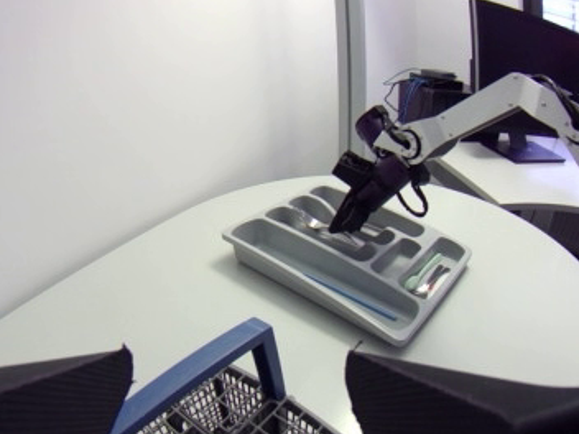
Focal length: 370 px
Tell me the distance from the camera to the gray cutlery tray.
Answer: ~52.5 centimeters
